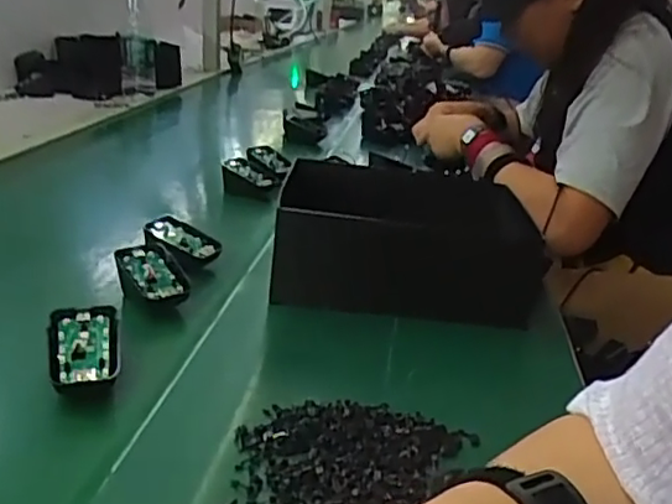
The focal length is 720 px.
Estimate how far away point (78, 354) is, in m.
0.489
